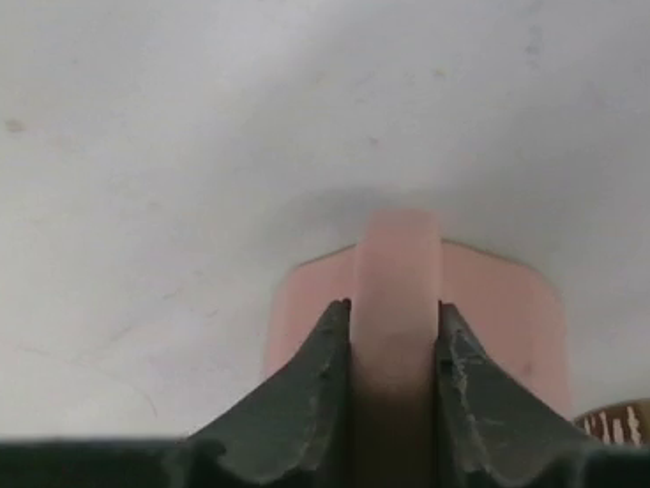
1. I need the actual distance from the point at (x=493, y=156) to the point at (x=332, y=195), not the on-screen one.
38 millimetres.
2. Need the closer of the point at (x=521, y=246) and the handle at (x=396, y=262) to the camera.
The handle at (x=396, y=262).
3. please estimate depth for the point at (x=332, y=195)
159 millimetres.
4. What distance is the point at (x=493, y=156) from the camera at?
141 millimetres.
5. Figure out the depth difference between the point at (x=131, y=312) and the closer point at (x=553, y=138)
84 millimetres.
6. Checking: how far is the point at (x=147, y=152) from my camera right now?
153 millimetres.
